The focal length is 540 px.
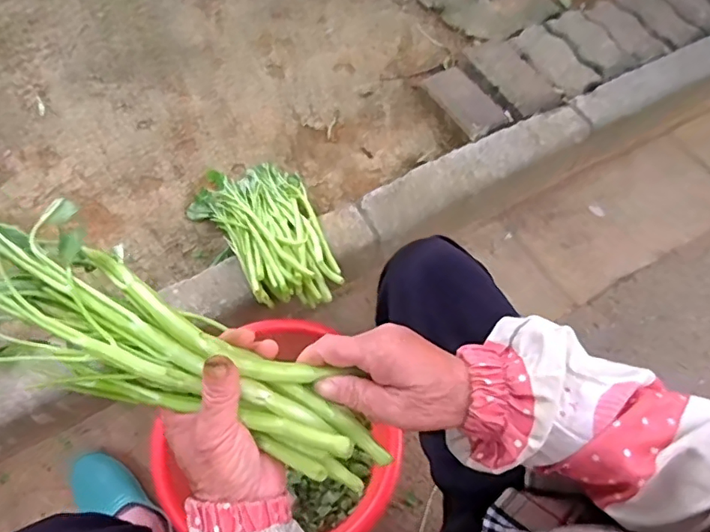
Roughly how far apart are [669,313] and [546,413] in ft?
2.791

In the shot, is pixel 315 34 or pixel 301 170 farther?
pixel 315 34

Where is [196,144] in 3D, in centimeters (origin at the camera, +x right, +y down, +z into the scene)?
(-33.8, -25.8, 114.6)

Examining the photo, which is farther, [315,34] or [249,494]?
[315,34]

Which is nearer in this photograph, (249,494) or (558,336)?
(249,494)

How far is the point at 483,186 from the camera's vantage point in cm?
104.2

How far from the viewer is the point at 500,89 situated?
1.206 meters

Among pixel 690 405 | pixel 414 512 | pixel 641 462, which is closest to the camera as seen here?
pixel 641 462

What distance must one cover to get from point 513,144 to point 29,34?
1.169 m

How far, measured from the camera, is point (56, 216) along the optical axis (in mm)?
446

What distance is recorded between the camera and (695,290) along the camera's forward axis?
1.073m

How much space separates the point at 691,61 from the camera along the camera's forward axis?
1.328 meters

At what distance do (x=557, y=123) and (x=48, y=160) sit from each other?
1047mm

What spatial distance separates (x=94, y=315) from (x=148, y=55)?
1.115 meters

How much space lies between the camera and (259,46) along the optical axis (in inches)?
52.55

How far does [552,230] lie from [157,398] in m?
0.977

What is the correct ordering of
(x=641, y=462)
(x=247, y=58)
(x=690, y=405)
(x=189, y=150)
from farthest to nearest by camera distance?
1. (x=247, y=58)
2. (x=189, y=150)
3. (x=690, y=405)
4. (x=641, y=462)

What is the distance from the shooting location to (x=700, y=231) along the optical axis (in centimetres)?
118.0

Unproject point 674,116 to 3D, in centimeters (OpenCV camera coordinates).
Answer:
(76.3, -35.8, 131.8)

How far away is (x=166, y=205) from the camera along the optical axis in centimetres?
105.4

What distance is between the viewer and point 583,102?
116.3 centimetres

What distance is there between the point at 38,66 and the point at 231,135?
507 mm

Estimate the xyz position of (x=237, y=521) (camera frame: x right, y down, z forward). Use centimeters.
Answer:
(-7.1, 15.4, 32.5)
